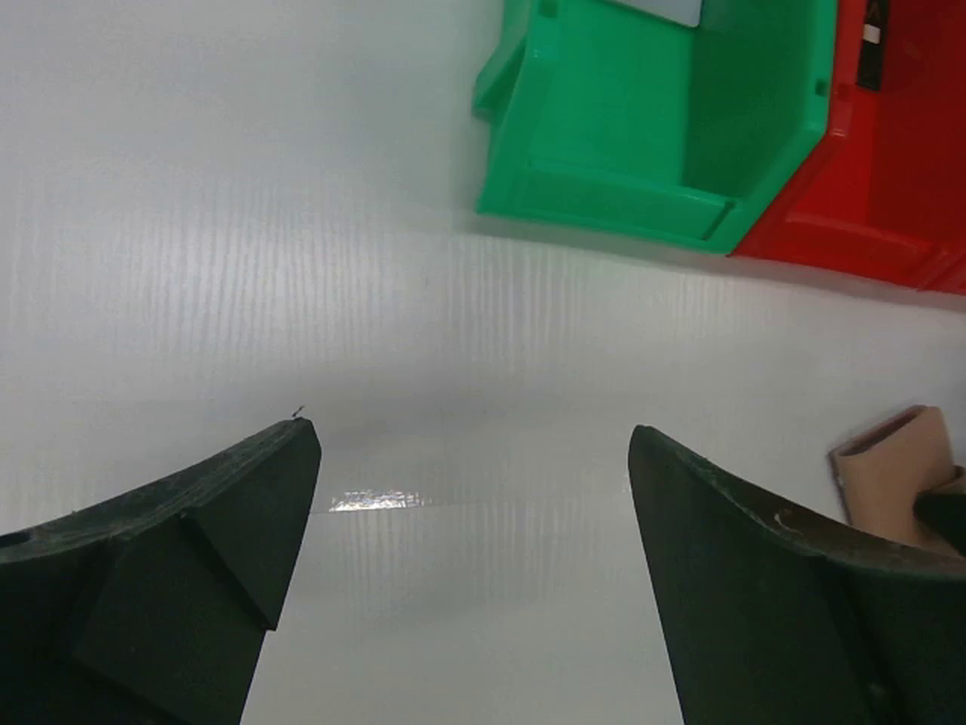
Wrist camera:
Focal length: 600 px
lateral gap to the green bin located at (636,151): 7.5 centimeters to the right.
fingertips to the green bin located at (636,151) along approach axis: 17.5 centimeters.
